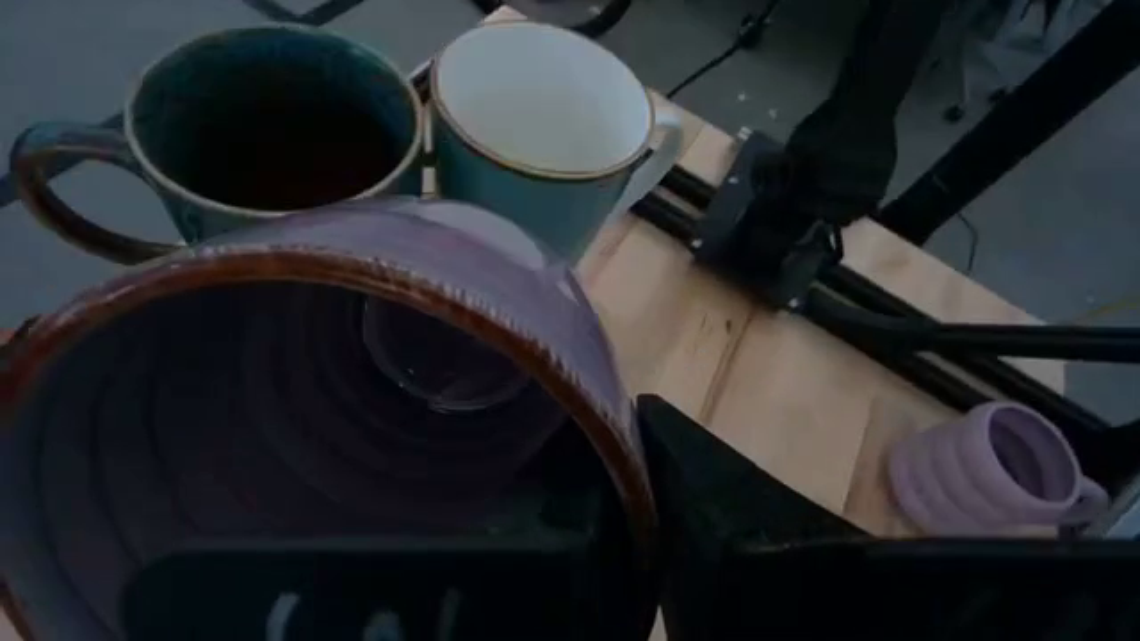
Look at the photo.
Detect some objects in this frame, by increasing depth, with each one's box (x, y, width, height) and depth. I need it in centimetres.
1. teal mug with white interior: [431, 21, 251, 241], 22.9 cm
2. dark teal mug: [11, 25, 413, 239], 23.7 cm
3. small pink mug: [889, 402, 221, 134], 41.1 cm

